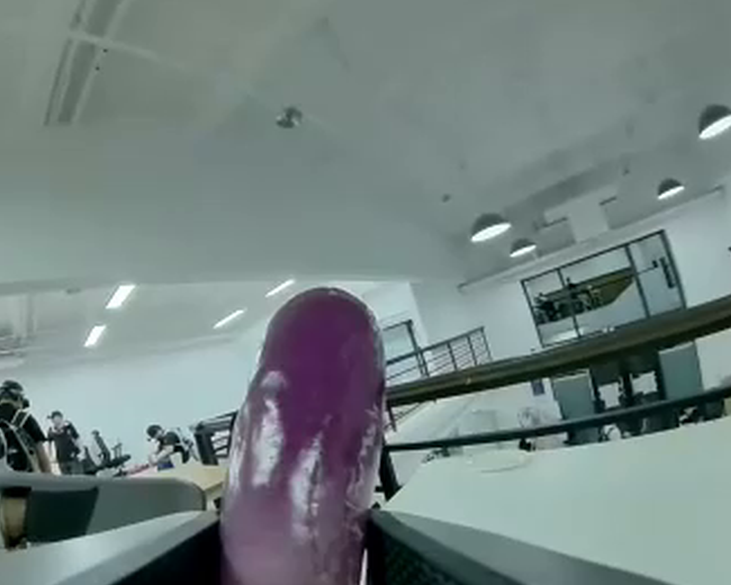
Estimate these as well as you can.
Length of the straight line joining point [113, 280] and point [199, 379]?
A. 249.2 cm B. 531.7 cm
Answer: B
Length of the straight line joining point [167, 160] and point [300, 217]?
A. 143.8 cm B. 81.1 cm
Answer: A
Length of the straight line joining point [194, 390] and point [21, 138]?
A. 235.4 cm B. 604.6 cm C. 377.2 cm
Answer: B
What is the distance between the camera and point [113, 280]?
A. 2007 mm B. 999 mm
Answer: A
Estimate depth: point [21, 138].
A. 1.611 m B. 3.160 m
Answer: A
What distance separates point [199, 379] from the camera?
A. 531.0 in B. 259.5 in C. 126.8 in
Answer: B
